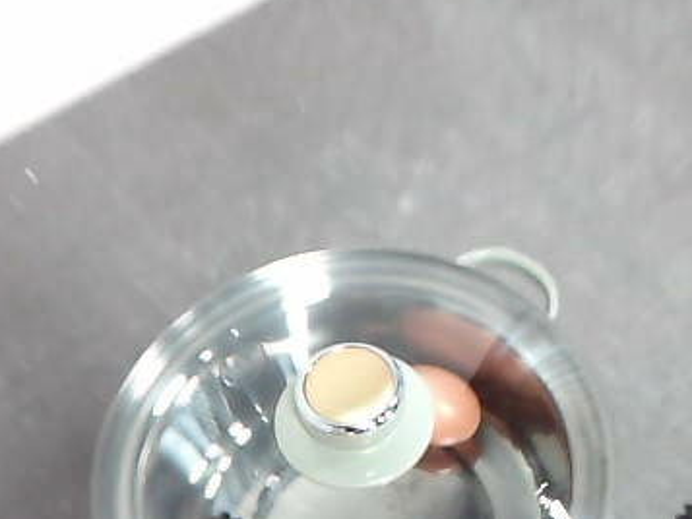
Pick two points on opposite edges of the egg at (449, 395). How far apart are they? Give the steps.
Physical size ≈ 4.2 cm
Edges: (444, 370), (459, 442)
Size in pixels = √((459 − 444)² + (442 − 370)²) = 74 px
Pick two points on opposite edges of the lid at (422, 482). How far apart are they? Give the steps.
Physical size ≈ 23.6 cm
Edges: (94, 482), (605, 482)
Size in pixels = 605 − 94 = 511 px
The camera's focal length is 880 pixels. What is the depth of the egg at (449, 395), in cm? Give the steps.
Depth = focal length × physical size / size in pixels = 880 × 4.2 / 74 = 49.9 cm
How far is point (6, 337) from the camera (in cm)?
61.4
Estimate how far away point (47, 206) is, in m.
0.681
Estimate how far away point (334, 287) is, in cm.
48.2
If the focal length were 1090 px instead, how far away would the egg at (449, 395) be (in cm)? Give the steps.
Depth = focal length × physical size / size in pixels = 1090 × 4.2 / 74 = 61.9 cm
